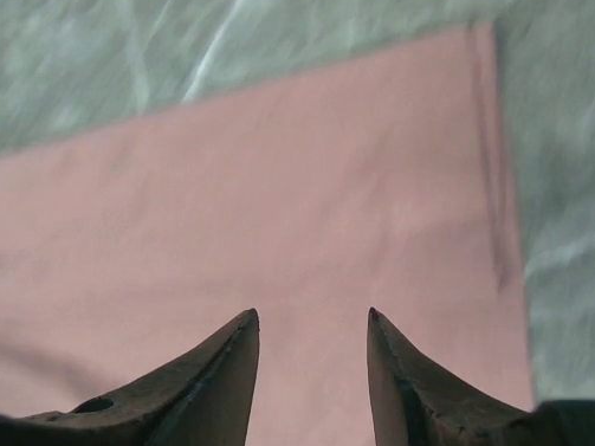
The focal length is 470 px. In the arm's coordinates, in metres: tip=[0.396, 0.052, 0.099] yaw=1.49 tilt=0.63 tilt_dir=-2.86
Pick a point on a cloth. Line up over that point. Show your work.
Cloth: at (314, 196)
Going straight down, the gripper lands at: (363, 253)
Offset right in the picture ~ -0.024 m
Offset up in the picture ~ 0.027 m
Picture right, in the arm's axes = (cos(yaw), sin(yaw)) = (cos(1.49), sin(1.49)) = (0.081, 0.997)
Picture up, in the arm's axes = (-sin(yaw), cos(yaw)) = (-0.997, 0.081)
Move = offset right * picture right + offset up * picture up = -0.024 * (0.081, 0.997) + 0.027 * (-0.997, 0.081) = (-0.029, -0.022) m
New position = tip + move = (0.396, 0.052) + (-0.029, -0.022) = (0.367, 0.030) m
Distance to move = sqrt((-0.029)**2 + (-0.022)**2) = 0.036 m
Lined up before the move (within 0.02 m)? 0.036 >= 0.02, so no
